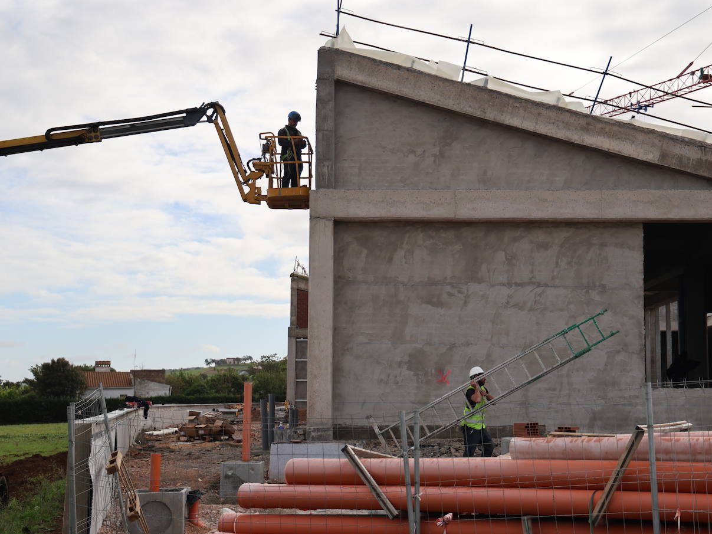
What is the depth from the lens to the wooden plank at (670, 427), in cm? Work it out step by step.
Opposite edges: (653, 428), (692, 425)
True size across the view ≈ 39.5 cm
Size in the image = √((692 − 653)² + (428 − 425)²) = 39 px
Focal length ≈ 780 px
Depth = focal length × true size ÷ size in the image = 780 × 39.5 ÷ 39 = 790.0 cm
